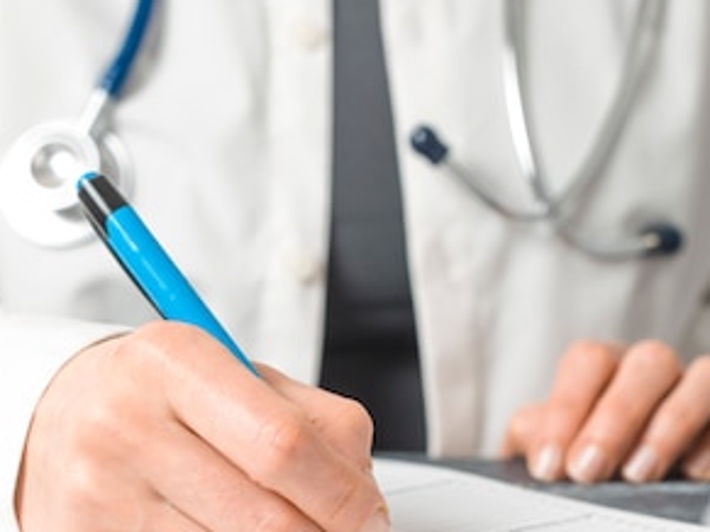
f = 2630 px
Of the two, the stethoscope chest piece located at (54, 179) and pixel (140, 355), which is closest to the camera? pixel (140, 355)
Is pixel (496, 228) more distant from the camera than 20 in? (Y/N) Y
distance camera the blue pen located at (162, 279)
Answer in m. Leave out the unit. 0.765
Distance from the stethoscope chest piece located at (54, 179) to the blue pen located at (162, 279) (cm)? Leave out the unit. 17.2
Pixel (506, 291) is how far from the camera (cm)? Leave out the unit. 104.7
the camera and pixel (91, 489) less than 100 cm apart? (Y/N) Y
